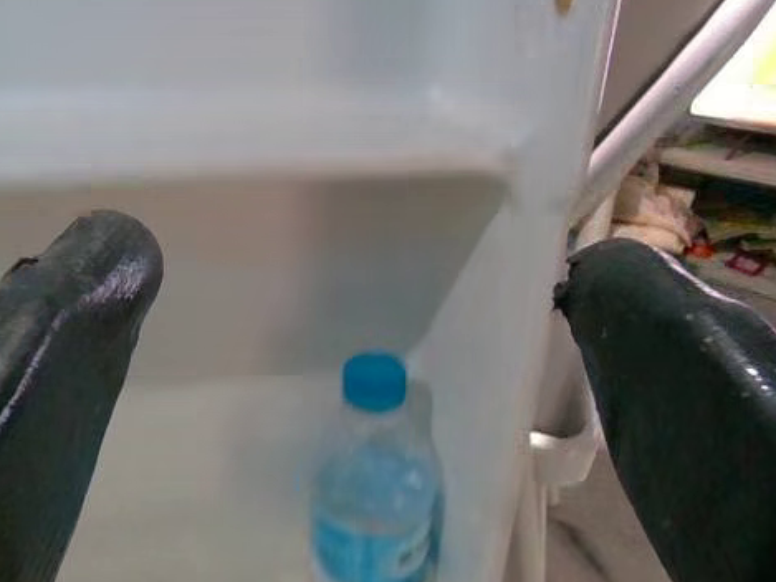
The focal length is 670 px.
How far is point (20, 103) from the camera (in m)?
0.260
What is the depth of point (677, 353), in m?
0.076
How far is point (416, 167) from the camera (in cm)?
25.3
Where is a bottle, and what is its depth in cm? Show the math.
Position in the image: (379, 491)
Edge pixels: (313, 479), (440, 479)
Size in the image = 440 - 313 = 127 px
Real size ~ 6.4 cm
Distance = focal length * real size / size in the image = 670 * 6.4 / 127 = 33.8 cm
